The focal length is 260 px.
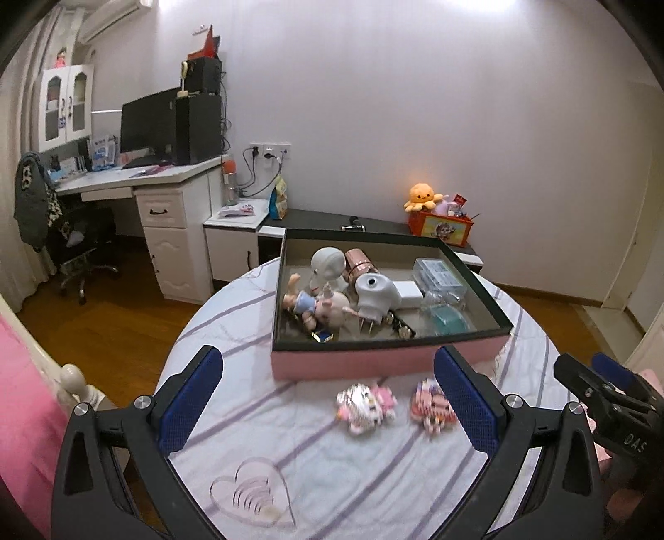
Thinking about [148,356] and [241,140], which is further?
[241,140]

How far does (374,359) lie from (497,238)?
1.700m

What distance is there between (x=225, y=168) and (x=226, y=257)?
0.506 metres

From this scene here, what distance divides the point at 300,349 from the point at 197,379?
5.54 inches

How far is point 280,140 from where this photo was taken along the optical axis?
4.234 ft

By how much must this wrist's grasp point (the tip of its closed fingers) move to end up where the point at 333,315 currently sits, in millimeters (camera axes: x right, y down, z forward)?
(8, 11, 145)

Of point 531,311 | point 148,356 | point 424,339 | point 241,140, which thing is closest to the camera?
point 424,339

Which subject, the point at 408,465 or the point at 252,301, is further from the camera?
the point at 252,301

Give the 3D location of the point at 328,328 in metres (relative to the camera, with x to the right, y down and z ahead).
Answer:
(0.003, 0.064, 0.293)

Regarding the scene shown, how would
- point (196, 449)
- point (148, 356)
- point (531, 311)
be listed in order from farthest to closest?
point (531, 311) → point (148, 356) → point (196, 449)

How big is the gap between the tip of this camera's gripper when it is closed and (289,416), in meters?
0.126

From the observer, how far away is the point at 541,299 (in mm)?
1644

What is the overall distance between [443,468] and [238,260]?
129.1 centimetres

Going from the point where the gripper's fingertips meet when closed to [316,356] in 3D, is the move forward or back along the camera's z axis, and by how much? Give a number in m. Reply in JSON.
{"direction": "forward", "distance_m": 0.092}

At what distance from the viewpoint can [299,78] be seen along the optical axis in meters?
1.081

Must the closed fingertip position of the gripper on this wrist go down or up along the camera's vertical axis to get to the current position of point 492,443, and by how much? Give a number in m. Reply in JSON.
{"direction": "down", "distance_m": 0.018}

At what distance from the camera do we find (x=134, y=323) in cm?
110.0

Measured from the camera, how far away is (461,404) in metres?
0.078

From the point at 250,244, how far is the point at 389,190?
0.825 m

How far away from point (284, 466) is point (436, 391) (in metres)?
0.159

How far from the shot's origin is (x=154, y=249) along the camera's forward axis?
1109 millimetres

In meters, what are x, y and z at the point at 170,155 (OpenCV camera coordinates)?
(-0.892, -0.675, 1.159)

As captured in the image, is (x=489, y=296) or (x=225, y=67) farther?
(x=225, y=67)

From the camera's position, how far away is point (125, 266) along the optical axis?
148.7 cm

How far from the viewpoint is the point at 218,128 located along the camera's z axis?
116.4cm

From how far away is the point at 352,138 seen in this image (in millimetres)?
1256

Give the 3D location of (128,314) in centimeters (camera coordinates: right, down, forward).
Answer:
(-114.1, 23.7, 114.0)
